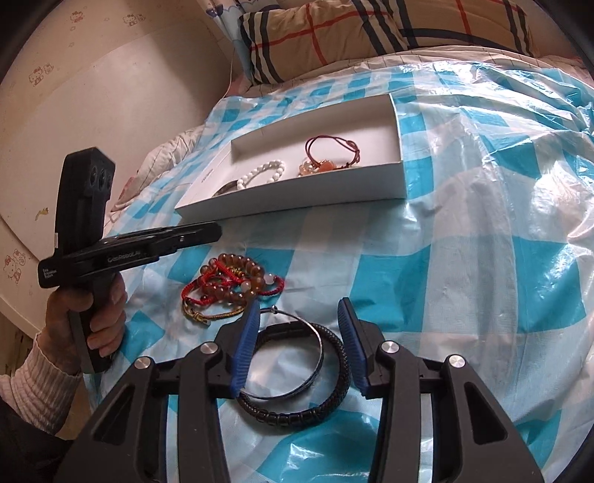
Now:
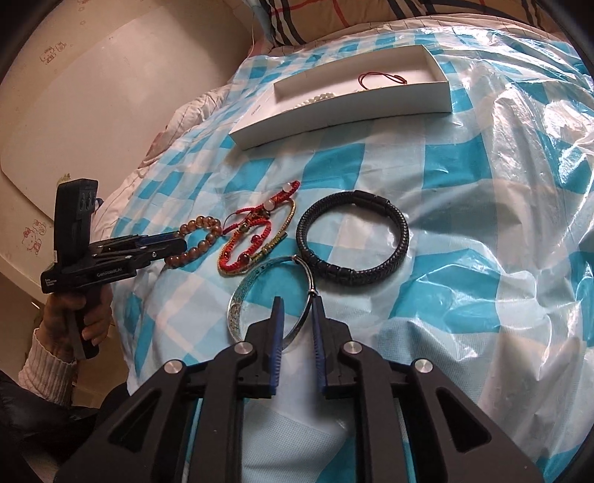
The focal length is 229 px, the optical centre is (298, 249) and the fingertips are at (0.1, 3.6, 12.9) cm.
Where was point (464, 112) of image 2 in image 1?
[422, 197]
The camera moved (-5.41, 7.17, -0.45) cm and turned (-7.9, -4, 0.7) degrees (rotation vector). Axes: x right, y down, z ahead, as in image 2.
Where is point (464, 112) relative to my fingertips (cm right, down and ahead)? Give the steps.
In image 1: (422, 197)
Lens distortion: too large to triangulate
Depth ≈ 14.8 cm
Right of the camera ≈ 16.2 cm
Down from the camera ≈ -13.4 cm
Offset = (right, down, depth) - fingertips = (16.2, -13.4, 14.8) - (0.1, 3.6, 12.9) = (16.1, -17.0, 1.9) cm
Between the fingers? no
